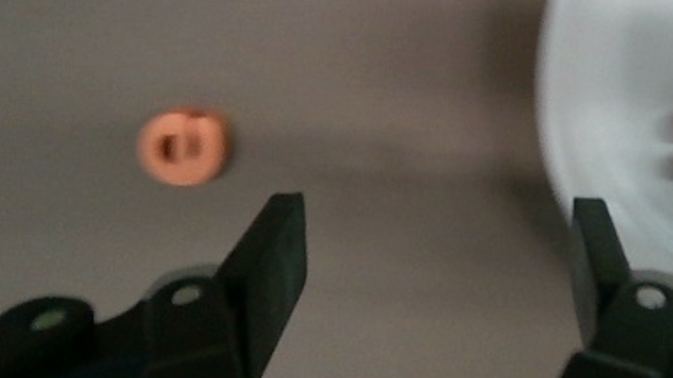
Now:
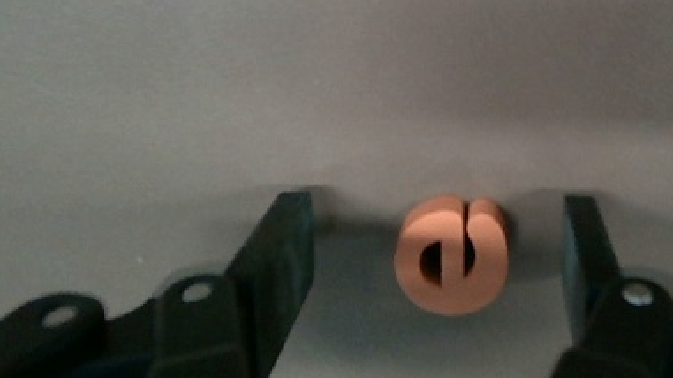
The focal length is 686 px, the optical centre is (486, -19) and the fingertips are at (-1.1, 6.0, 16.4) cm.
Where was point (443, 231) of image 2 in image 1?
[173, 126]
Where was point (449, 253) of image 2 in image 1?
[177, 141]
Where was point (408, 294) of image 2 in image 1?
[147, 167]
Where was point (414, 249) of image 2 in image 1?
[152, 137]
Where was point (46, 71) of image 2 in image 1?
out of view
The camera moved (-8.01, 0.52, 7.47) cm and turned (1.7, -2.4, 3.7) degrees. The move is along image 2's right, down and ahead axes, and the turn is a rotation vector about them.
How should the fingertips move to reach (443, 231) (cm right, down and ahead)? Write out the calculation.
In image 1: (173, 126)
Lens distortion: small
Without the rotation = (173, 126) rotated by (-1.7, 2.4, -3.7) degrees = (215, 163)
Shift in x = 215 − 443 = -228 px
Pixels from centre = 215 − 486 = -271 px
Depth = (focal length × move right − pixels from centre × move ahead) / shift = (686 × (-8.01) − (-271) × 7.47) / (-228) = (-5494.86 − (-2024.37)) / (-228) = -3470.49 / (-228) = 15.2 cm
Right of the camera = (x − centre x) × depth / focal length = (443 − 486) × 15.2 / 686 = -1.0 cm
Down from the camera = (y − centre y) × depth / focal length = (231 − (-19)) × 15.2 / 686 = 5.5 cm
From the fingertips = (right, down, depth) − fingertips = (-1.0, 5.5, 15.2) − (-1.1, 6.0, 16.4) = (0.1, -0.5, -1.2) cm
Between the fingers? yes
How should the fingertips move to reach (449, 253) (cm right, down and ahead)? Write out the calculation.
In image 1: (177, 141)
Lens distortion: small
Without the rotation = (177, 141) rotated by (-1.7, 2.4, -3.7) degrees = (220, 178)
Shift in x = 220 − 449 = -229 px
Pixels from centre = 220 − 486 = -266 px
Depth = (focal length × move right − pixels from centre × move ahead) / shift = (686 × (-8.01) − (-266) × 7.47) / (-229) = (-5494.86 − (-1987.02)) / (-229) = -3507.84 / (-229) = 15.3 cm
Right of the camera = (x − centre x) × depth / focal length = (449 − 486) × 15.3 / 686 = -0.8 cm
Down from the camera = (y − centre y) × depth / focal length = (253 − (-19)) × 15.3 / 686 = 6.1 cm
From the fingertips = (right, down, depth) − fingertips = (-0.8, 6.1, 15.3) − (-1.1, 6.0, 16.4) = (0.3, 0.1, -1.1) cm
Between the fingers? yes
